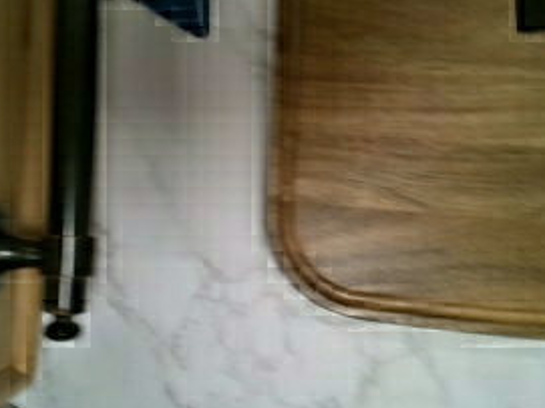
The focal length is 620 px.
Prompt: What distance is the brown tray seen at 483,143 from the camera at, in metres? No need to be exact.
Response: 0.36 metres.

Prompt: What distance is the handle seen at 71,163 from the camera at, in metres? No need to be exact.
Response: 0.29 metres.

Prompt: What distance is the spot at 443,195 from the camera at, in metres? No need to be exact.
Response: 0.36 metres.

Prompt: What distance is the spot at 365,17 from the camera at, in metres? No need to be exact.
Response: 0.36 metres.

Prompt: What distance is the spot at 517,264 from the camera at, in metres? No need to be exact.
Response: 0.36 metres.

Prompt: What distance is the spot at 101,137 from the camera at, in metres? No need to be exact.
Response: 0.38 metres.

